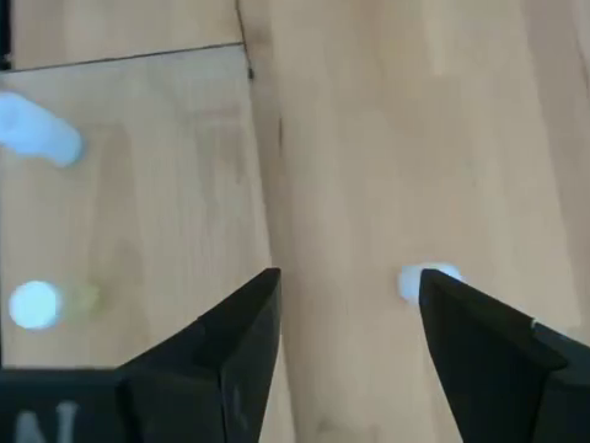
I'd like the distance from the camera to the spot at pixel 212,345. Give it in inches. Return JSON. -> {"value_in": 2.6}
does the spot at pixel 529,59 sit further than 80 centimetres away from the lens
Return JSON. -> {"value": false}
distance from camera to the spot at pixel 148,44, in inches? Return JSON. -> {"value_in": 14.3}
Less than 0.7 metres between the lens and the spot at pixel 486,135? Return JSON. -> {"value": true}
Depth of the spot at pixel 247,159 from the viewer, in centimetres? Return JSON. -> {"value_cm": 30.5}
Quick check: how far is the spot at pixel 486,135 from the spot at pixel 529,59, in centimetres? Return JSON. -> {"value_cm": 8.7}
